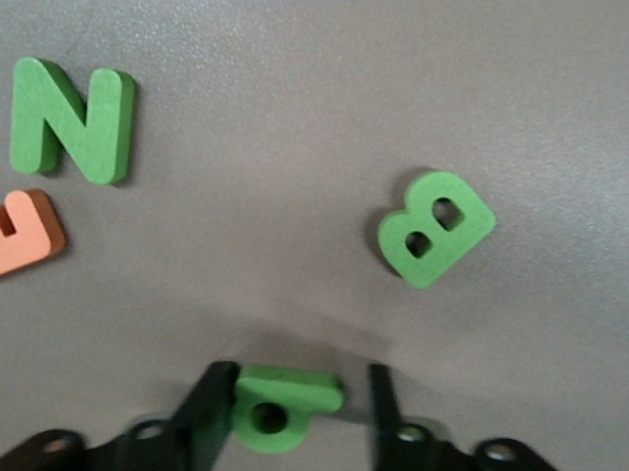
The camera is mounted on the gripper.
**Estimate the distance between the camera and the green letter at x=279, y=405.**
approx. 15.5 cm

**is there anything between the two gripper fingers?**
yes, a green piece

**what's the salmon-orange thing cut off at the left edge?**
part of a toy letter

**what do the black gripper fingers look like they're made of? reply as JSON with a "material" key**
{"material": "plastic"}

